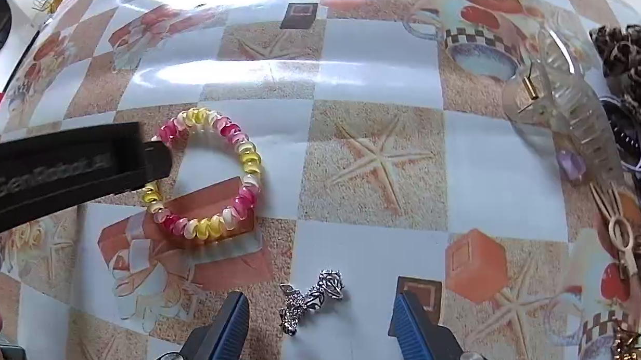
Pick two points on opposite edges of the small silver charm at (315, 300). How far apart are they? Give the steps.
Real size: about 2.7 cm
Opposite edges: (279, 312), (341, 292)
Size in the image = sqrt((341 - 279)^2 + (312 - 292)^2) = 65 px
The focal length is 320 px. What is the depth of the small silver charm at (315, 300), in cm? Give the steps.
Depth = focal length * real size / size in the image = 320 * 2.7 / 65 = 13.3 cm
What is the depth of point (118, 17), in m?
0.203
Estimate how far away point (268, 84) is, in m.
0.161
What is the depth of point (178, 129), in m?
0.156
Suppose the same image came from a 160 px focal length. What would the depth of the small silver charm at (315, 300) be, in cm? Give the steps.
Depth = focal length * real size / size in the image = 160 * 2.7 / 65 = 6.6 cm
